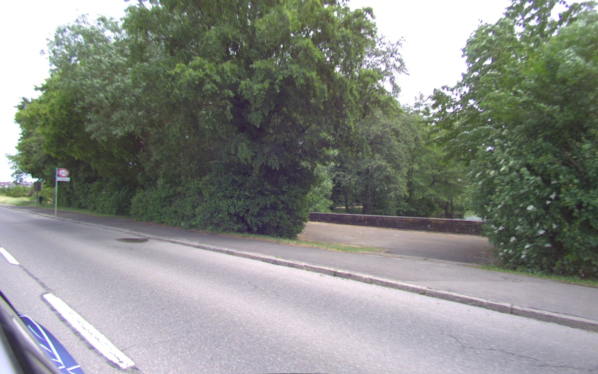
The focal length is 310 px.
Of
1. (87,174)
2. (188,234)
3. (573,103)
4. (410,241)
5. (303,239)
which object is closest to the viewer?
(573,103)

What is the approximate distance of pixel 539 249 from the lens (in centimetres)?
661

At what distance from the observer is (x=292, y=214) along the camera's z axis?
1384 cm

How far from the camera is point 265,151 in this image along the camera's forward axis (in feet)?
35.8

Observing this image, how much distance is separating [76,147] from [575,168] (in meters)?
22.4

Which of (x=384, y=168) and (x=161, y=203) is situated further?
(x=384, y=168)

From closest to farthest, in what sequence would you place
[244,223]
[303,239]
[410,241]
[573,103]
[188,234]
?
1. [573,103]
2. [188,234]
3. [244,223]
4. [410,241]
5. [303,239]

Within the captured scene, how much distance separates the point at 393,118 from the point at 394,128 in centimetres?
1750

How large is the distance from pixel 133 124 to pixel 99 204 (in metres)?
13.9

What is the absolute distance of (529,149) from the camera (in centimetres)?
658

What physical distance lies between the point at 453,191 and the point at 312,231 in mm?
29956

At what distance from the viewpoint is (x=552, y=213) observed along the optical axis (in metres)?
6.45

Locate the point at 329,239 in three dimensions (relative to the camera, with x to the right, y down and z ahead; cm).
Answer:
(168, 250, 1495)

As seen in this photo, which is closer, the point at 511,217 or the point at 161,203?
the point at 511,217

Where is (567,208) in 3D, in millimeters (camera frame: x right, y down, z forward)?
(5586, 442, 6355)

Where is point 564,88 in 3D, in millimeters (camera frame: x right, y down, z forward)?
(5442, -1908, 6263)

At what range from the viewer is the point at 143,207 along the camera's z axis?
659 inches

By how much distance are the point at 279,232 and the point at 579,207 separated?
9.66m

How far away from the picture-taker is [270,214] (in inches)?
479

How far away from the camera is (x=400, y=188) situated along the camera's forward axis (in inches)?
1105

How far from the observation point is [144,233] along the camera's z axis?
11683 millimetres

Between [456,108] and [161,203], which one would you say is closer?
[456,108]

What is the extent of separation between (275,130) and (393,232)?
30.8 ft
